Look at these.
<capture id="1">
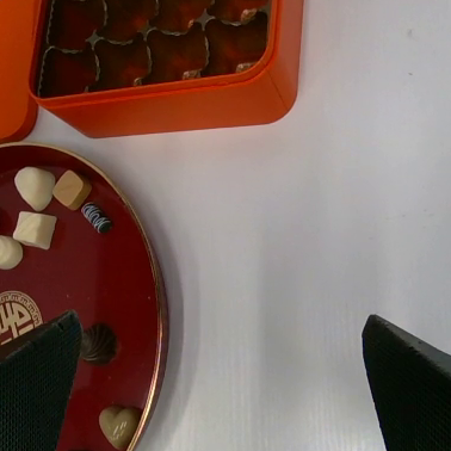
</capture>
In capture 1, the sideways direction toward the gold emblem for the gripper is left.
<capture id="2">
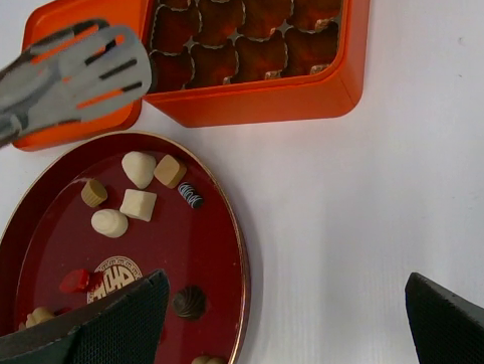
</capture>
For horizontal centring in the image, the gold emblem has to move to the right.
